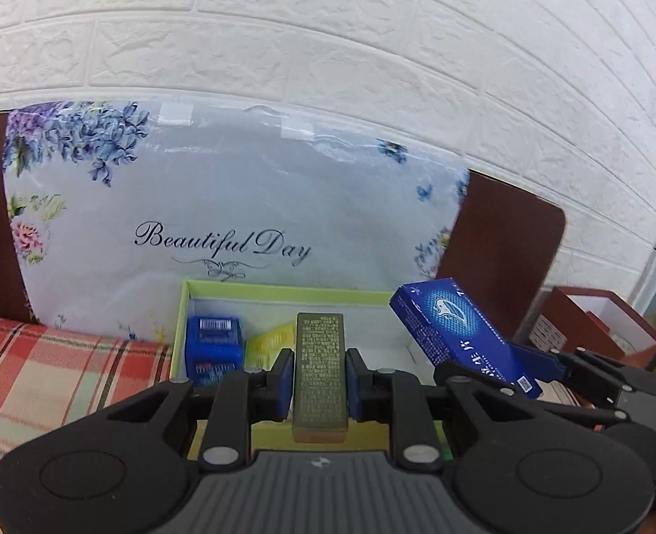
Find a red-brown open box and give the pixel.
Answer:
(599, 326)

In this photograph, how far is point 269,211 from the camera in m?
0.307

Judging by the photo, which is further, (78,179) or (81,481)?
(78,179)

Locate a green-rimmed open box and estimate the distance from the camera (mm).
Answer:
(279, 289), 338 mm

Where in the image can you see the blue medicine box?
(457, 330)

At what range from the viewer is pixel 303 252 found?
33.7 cm

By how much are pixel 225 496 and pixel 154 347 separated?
13.71 inches

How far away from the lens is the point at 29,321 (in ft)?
0.980

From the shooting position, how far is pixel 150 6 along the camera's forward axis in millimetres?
205

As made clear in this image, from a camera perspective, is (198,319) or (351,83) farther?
(198,319)

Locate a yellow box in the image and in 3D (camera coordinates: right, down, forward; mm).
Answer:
(270,342), at (-60, 79, 347)

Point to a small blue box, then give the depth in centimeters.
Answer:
(213, 346), 29.5 centimeters

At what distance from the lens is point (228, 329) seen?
316 mm

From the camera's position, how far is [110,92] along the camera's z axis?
0.772ft

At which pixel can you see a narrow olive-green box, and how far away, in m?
[319, 367], 0.137 m

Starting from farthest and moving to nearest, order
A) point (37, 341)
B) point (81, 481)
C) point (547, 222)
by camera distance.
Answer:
point (547, 222) > point (37, 341) > point (81, 481)

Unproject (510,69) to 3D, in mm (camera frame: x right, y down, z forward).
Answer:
(212, -227, 301)

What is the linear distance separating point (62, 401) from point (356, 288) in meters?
0.336

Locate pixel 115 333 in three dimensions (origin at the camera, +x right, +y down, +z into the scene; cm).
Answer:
(-24.9, 7.7, 33.8)

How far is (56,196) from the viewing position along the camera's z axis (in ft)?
0.799

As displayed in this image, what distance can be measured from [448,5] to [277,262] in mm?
326

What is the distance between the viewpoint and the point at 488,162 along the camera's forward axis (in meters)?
0.356

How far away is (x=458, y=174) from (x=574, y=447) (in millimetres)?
324
